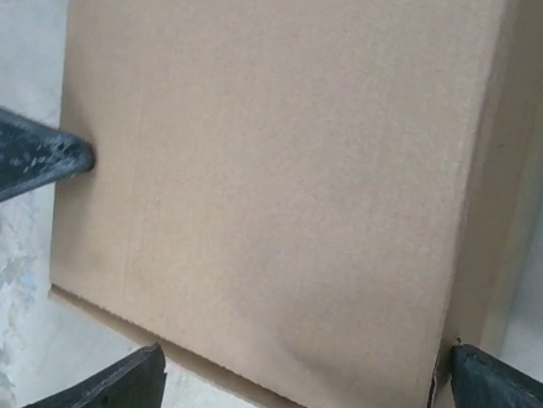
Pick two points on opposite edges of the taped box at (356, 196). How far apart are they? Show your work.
Physical size ≈ 17.6 cm
Edge pixels: (81, 176), (535, 209)
Size in the image = √((535 − 81)² + (209 − 176)²) = 455 px
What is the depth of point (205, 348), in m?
0.186
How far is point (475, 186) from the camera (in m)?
0.130
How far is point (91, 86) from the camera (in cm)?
21.6
